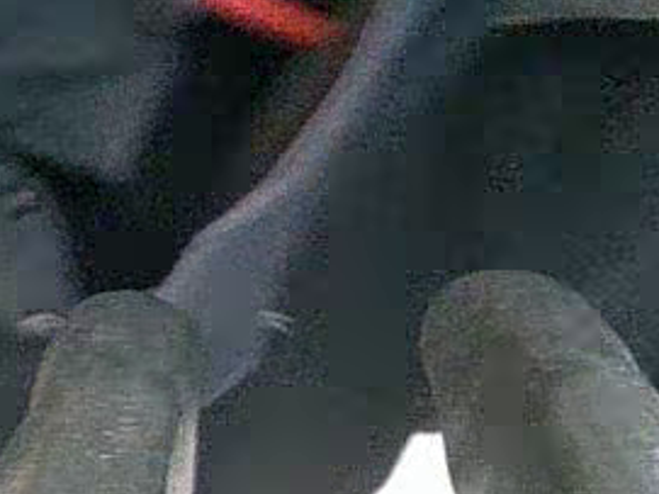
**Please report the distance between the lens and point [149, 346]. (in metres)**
0.080

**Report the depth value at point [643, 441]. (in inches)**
2.6

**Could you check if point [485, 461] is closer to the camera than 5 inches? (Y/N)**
Y

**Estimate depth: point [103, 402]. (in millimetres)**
69

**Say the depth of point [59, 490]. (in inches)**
2.3

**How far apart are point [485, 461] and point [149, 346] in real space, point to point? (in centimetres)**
2.8

